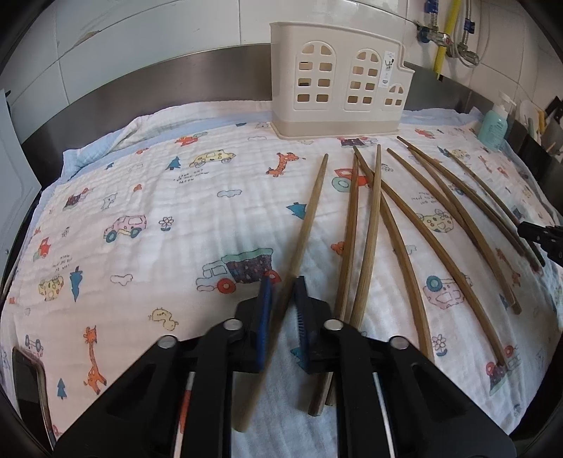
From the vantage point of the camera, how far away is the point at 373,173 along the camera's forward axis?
20.0 cm

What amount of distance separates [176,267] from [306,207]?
4.24 inches

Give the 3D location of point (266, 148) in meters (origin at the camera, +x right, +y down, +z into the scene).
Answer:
(-0.019, -0.088, 0.229)

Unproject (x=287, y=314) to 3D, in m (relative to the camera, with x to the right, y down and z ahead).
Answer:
(0.002, 0.050, 0.117)

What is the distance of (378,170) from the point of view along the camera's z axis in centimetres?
19.8

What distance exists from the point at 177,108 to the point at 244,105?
105mm

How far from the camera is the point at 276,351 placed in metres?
0.104

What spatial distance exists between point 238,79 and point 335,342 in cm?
34.9

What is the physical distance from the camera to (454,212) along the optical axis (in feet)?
0.543

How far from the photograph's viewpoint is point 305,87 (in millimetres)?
198

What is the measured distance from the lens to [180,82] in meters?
0.246

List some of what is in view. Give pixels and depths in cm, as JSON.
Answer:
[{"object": "grey metal strip", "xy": [175, 81], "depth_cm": 24.2}]

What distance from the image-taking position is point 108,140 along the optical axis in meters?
0.243

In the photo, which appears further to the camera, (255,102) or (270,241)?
(255,102)

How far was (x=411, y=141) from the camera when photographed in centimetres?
26.6

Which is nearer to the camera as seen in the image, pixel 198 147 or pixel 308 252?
pixel 308 252

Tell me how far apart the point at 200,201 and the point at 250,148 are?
9.1cm

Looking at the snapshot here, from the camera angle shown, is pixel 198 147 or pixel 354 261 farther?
pixel 198 147
